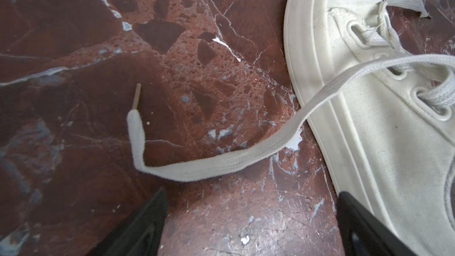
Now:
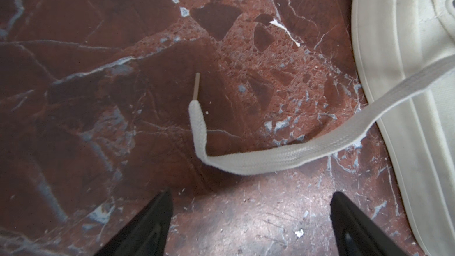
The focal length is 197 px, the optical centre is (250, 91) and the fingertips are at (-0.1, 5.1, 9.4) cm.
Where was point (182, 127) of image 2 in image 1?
[120, 139]
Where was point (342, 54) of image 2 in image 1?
[278, 69]
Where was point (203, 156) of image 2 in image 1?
[141, 165]
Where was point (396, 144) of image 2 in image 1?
[326, 145]
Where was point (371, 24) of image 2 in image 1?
[297, 43]
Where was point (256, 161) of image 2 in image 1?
[199, 167]
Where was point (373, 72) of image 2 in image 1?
[302, 83]
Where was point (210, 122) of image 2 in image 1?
[151, 132]
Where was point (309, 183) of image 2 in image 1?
[253, 187]
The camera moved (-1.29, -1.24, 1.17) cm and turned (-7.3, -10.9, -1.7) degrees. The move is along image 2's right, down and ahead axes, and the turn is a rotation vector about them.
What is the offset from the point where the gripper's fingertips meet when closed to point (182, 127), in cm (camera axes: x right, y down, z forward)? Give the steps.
Same point in image 1: (120, 139)
Lens distortion: small
Without the rotation = (120, 139) rotated by (7.3, 10.9, 1.7) degrees = (169, 107)
Parallax in y = 107 - 127 = -20 px
Pixels from centre = 107 - 91 = 16 px
Depth = (focal length · move down - pixels from centre · move ahead) / parallax = (197 · (-1.24) - 16 · 1.17) / (-20) = (-244.28 - 18.72) / (-20) = -263 / (-20) = 13.2 cm
Right of the camera = (x - centre x) · depth / focal length = (182 - 250) · 13.2 / 197 = -4.6 cm
Down from the camera = (y - centre y) · depth / focal length = (127 - 91) · 13.2 / 197 = 2.4 cm
From the fingertips = (right, down, depth) - fingertips = (-4.6, 2.4, 13.2) - (-0.1, 5.1, 9.4) = (-4.5, -2.7, 3.8) cm
Between the fingers? no
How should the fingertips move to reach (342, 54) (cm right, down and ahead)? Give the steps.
Same point in image 1: (278, 69)
Lens distortion: small
Without the rotation = (278, 69) rotated by (7.3, 10.9, 1.7) degrees = (320, 43)
Parallax in x = 320 - 342 = -22 px
Pixels from centre = 320 - 250 = 70 px
Depth = (focal length · move right - pixels from centre · move ahead) / parallax = (197 · (-1.29) - 70 · 1.17) / (-22) = (-254.13 - 81.9) / (-22) = -336.03 / (-22) = 15.3 cm
Right of the camera ≈ 7.2 cm
Down from the camera ≈ -2.7 cm
From the fingertips = (right, down, depth) - fingertips = (7.2, -2.7, 15.3) - (-0.1, 5.1, 9.4) = (7.3, -7.8, 5.9) cm
Between the fingers? no
